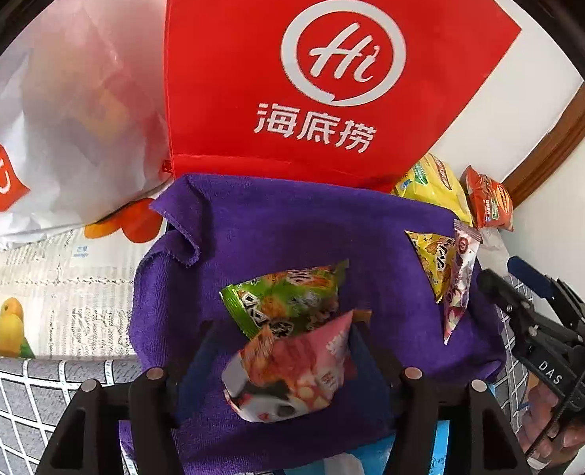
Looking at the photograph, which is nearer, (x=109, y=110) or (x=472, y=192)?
(x=109, y=110)

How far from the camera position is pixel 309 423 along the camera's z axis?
119 millimetres

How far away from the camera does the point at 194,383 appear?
0.245 ft

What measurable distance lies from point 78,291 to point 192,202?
0.402 feet

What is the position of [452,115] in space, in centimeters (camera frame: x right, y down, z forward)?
(13.6, -10.8, 15.5)

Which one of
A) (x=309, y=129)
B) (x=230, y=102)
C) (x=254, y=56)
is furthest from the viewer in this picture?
(x=309, y=129)

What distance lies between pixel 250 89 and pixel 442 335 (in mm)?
272

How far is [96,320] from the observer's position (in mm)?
130

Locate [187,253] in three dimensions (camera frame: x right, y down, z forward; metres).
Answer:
(-0.073, 0.010, 0.158)

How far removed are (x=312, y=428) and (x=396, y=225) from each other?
216mm

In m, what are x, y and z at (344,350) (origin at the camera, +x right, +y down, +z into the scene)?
(0.024, 0.050, 0.100)

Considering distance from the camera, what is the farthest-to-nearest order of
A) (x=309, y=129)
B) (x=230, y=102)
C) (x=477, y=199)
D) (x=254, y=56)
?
(x=477, y=199) > (x=309, y=129) > (x=230, y=102) > (x=254, y=56)

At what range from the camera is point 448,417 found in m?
0.053

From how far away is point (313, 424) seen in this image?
11.8 cm

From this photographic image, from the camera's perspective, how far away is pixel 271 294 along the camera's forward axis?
144mm

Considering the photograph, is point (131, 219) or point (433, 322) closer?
point (131, 219)

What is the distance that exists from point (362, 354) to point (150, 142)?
0.727 feet

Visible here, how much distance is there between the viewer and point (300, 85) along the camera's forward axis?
0.459 feet

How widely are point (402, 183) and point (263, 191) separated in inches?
6.60

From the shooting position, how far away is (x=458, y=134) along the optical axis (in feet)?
1.024

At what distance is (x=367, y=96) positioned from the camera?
149 mm

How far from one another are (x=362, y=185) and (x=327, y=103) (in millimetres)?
97

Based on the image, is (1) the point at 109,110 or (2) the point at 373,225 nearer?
(1) the point at 109,110
